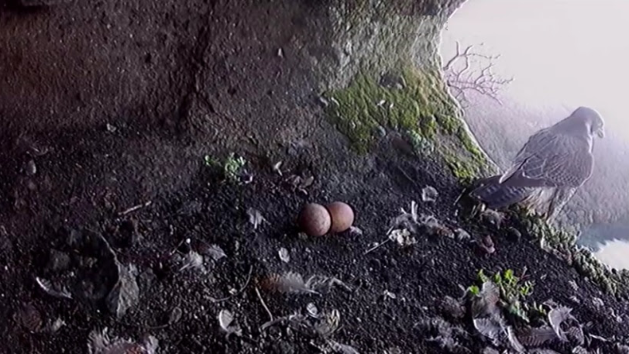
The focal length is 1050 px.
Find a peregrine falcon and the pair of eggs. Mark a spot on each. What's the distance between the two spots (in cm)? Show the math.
Peregrine falcon: at (546, 166), depth ≈ 195.4 cm
Pair of eggs: at (325, 219), depth ≈ 169.3 cm
Offset across the image ≈ 42.4 cm
Depth offset = 195.4 − 169.3 = 26.1 cm
Distance = √(offset across the image² + depth offset²) = √(42.4² + 26.1²) = 49.8 cm
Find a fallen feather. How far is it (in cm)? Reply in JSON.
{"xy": [288, 283], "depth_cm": 162.1}
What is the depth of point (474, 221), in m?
1.847
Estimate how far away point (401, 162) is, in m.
1.882
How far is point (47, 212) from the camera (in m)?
1.615
